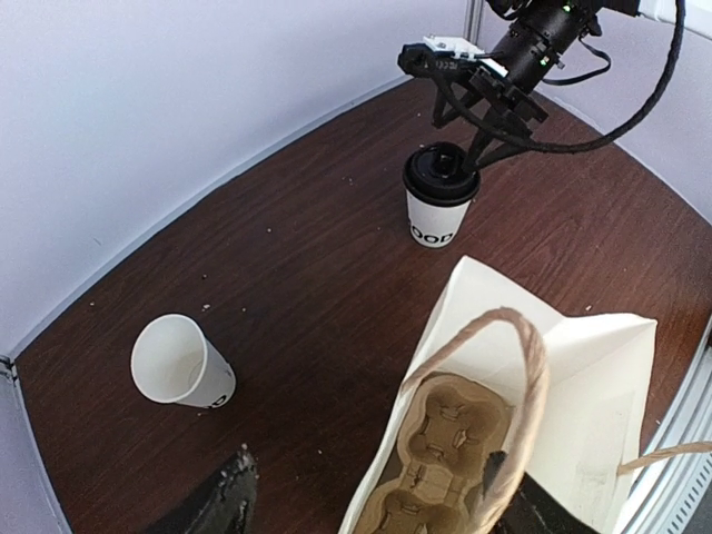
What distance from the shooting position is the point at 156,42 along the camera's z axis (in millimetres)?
361

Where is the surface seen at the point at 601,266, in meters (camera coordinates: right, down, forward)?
(0.337, -0.017, 0.465)

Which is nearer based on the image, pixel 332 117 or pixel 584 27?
pixel 584 27

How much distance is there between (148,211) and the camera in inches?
20.82

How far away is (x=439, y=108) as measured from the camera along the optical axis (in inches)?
15.59

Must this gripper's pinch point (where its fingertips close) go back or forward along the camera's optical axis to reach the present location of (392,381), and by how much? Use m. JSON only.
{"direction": "forward", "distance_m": 0.317}

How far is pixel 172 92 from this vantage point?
1.405ft

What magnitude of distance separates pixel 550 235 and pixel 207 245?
497 millimetres

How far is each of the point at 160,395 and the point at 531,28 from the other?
19.42 inches

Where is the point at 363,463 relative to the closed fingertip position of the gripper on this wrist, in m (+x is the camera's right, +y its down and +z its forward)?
(-0.004, 0.145, 0.275)

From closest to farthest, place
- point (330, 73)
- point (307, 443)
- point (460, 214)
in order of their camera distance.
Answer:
point (307, 443)
point (460, 214)
point (330, 73)

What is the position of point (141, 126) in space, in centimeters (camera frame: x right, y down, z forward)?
(-31.2, -21.1, 42.9)

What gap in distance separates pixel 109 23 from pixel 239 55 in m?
0.199

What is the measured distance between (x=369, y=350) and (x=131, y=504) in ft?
1.187

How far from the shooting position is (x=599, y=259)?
1.543ft

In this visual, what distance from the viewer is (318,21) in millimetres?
499

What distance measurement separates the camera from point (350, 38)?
564 mm

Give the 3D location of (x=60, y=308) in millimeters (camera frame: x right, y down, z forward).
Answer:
(-504, 50, 476)

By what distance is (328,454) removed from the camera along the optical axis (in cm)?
37.5

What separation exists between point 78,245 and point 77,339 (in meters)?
0.146

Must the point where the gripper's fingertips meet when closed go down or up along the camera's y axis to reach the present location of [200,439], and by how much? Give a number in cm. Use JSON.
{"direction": "down", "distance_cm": 13.7}

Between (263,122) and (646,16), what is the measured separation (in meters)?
0.556

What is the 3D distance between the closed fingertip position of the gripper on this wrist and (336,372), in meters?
0.332

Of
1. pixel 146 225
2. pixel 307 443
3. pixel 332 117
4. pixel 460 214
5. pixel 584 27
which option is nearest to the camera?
pixel 584 27

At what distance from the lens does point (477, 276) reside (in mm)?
162

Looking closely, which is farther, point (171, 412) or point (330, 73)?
point (330, 73)
